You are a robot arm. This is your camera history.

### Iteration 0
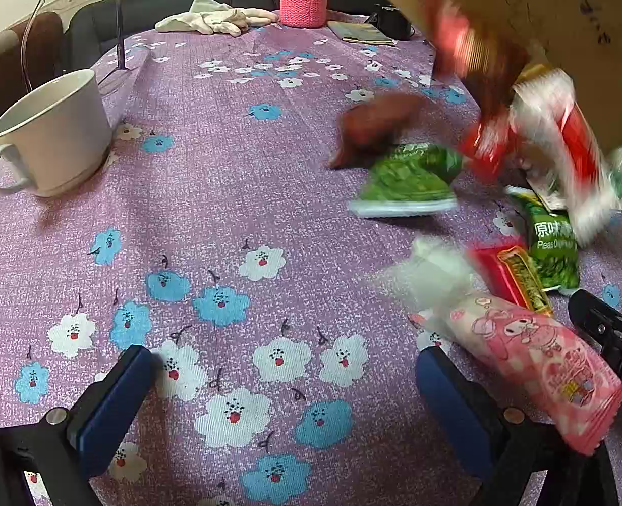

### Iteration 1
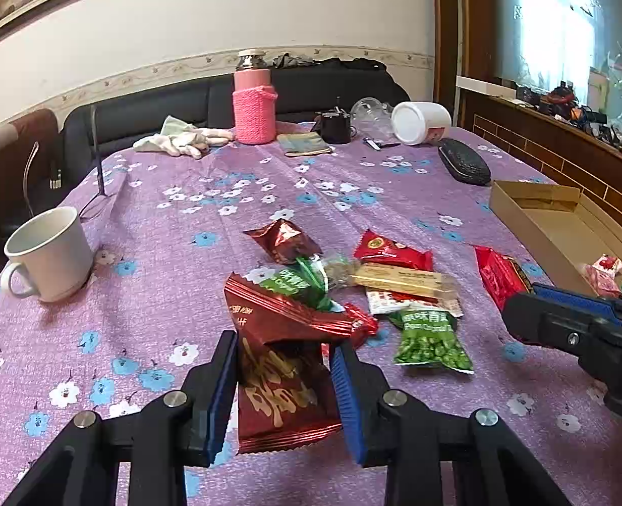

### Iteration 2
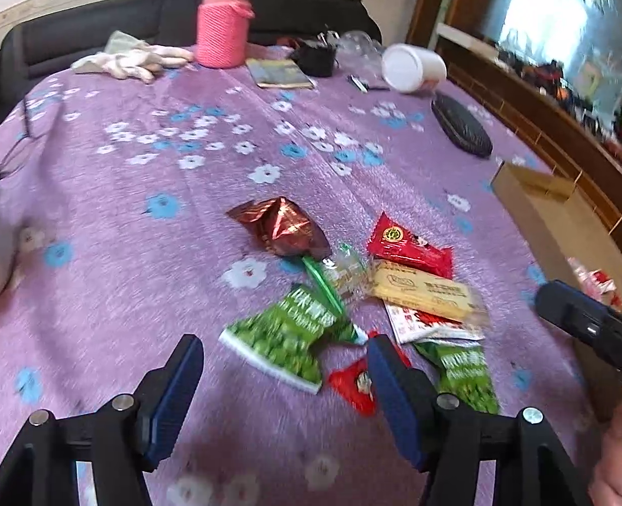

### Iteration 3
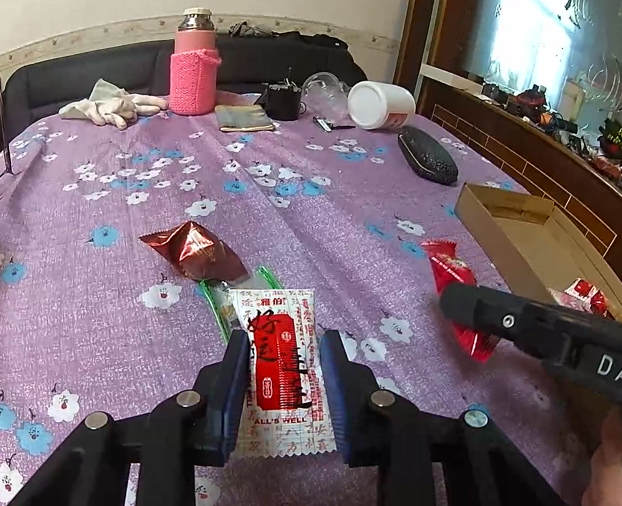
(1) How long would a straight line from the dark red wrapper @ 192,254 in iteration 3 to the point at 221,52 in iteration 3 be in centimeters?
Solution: Around 140.6 cm, point to point.
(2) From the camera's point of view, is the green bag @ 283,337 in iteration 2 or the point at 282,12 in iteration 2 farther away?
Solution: I think the point at 282,12 in iteration 2.
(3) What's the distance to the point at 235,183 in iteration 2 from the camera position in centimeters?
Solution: Looks like 23.5 cm.
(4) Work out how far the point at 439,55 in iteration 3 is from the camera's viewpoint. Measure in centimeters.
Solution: Roughly 119.2 cm.
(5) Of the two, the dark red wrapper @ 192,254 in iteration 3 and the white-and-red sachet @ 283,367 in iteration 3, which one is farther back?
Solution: Looks like the dark red wrapper.
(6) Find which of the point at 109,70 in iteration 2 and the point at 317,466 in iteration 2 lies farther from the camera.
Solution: The point at 109,70 in iteration 2 is more distant.
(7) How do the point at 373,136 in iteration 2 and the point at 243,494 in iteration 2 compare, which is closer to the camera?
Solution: That's the point at 243,494 in iteration 2.
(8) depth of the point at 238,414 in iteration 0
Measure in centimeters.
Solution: Roughly 9.9 cm from the viewpoint.
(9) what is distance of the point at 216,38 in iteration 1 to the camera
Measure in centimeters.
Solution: About 131.3 cm.
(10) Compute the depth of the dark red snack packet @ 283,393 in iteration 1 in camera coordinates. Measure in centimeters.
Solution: I'd estimate 9.7 cm.
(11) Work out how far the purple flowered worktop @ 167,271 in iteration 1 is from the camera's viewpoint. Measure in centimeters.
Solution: Roughly 26.0 cm.
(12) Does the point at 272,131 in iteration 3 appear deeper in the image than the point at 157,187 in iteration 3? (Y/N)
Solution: Y
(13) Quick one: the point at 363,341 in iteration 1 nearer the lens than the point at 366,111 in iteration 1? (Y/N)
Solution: Y
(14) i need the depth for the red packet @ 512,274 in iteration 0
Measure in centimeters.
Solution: It's roughly 12.3 cm from the lens.
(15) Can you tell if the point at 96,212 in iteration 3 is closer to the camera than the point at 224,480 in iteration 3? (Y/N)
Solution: N
